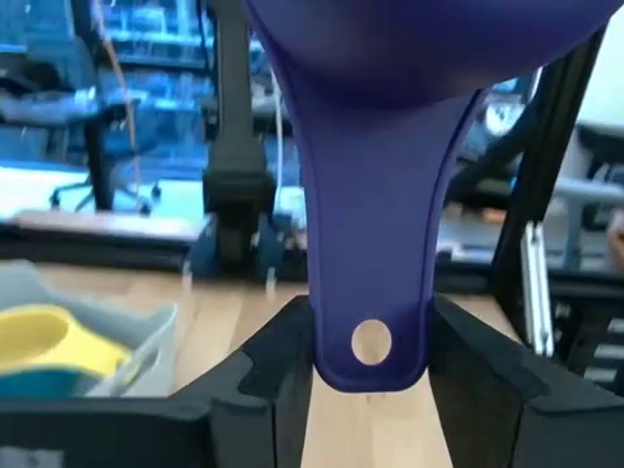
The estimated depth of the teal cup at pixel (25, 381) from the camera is 12.5 in.
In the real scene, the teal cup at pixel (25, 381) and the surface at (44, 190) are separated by 117.8 in, point to point.
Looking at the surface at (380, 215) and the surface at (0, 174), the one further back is the surface at (0, 174).
